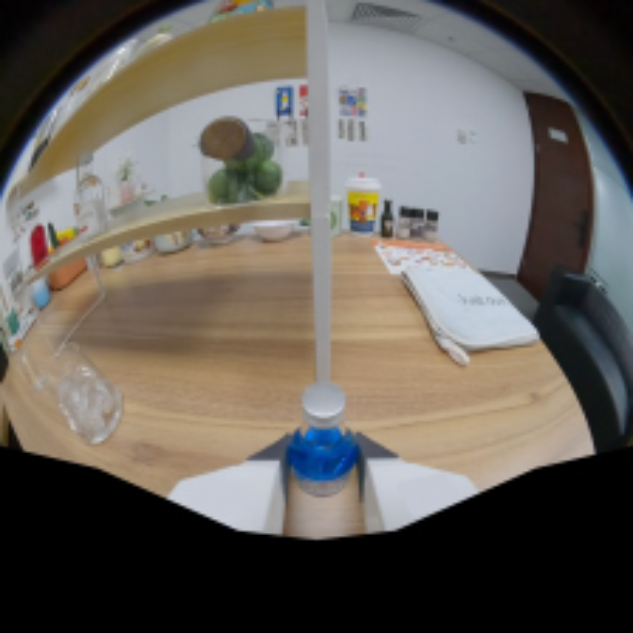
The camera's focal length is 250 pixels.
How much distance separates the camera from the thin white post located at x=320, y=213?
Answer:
133 mm
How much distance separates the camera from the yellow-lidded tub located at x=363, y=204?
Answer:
527 mm
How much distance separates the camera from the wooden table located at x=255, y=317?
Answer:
314 mm
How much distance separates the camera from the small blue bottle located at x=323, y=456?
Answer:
103 mm
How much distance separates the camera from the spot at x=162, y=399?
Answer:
202 mm
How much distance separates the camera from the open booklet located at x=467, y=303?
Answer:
299 mm
